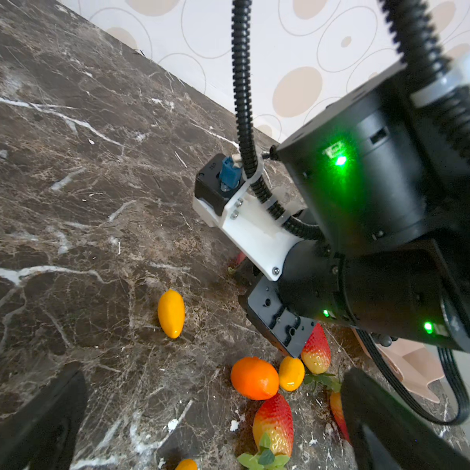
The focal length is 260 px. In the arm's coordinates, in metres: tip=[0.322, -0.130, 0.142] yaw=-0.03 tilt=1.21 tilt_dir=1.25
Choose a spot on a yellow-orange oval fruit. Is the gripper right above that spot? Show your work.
Yellow-orange oval fruit: at (172, 302)
Going straight down, the gripper lands at: (89, 416)
Error right in the picture ≈ 0.043 m
Error up in the picture ≈ 0.079 m
Picture right, in the arm's axes = (cos(yaw), sin(yaw)) = (cos(-0.03), sin(-0.03)) = (1.000, -0.030)
Picture up, in the arm's axes = (-sin(yaw), cos(yaw)) = (0.030, 1.000)
Move = error right * picture right + error up * picture up = 0.043 * (1.000, -0.030) + 0.079 * (0.030, 1.000) = (0.045, 0.078) m
Target = tip + move = (0.322, -0.130) + (0.045, 0.078) = (0.367, -0.052) m
Length of the move = sqrt(0.045^2 + 0.078^2) = 0.090 m
Lined up (within 0.02 m)? 0.090 >= 0.02, so no
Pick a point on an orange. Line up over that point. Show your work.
Orange: at (253, 374)
Going straight down, the gripper lands at: (89, 416)
Error right in the picture ≈ 0.124 m
Error up in the picture ≈ 0.032 m
Picture right, in the arm's axes = (cos(yaw), sin(yaw)) = (cos(-0.03), sin(-0.03)) = (1.000, -0.030)
Picture up, in the arm's axes = (-sin(yaw), cos(yaw)) = (0.030, 1.000)
Move = error right * picture right + error up * picture up = 0.124 * (1.000, -0.030) + 0.032 * (0.030, 1.000) = (0.125, 0.028) m
Target = tip + move = (0.322, -0.130) + (0.125, 0.028) = (0.447, -0.102) m
Length of the move = sqrt(0.125^2 + 0.028^2) = 0.128 m
Lined up to begin with (within 0.02 m)? 0.128 >= 0.02, so no
